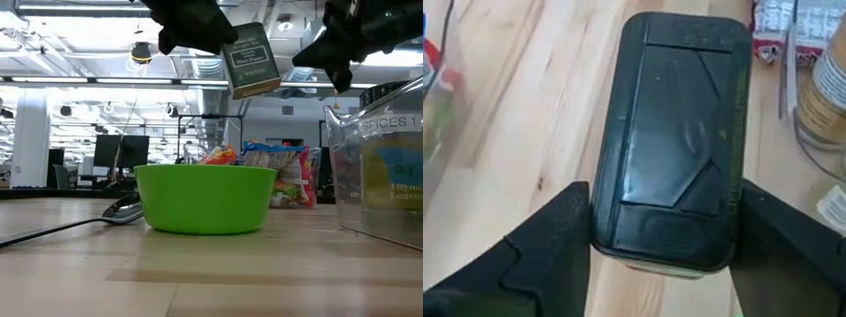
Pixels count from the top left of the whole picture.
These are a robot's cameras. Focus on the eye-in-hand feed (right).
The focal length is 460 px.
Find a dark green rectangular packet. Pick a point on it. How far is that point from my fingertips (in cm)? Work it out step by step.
Where the fingertips would meet: at (662, 201), depth: about 11.0 cm
Dark green rectangular packet: at (672, 132), depth: about 9.8 cm
Ahead = object depth - fingertip depth = 9.8 - 11.0 = -1.2 cm
Right of the fingertips: about 0.1 cm
Down from the fingertips: about -1.7 cm
Distance = sqrt(ahead^2 + right^2 + down^2) = sqrt((-1.2)^2 + 0.1^2 + (-1.7)^2) = 2.1 cm
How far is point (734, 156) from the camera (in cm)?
9.5
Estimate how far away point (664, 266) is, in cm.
9.2
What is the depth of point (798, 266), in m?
0.069
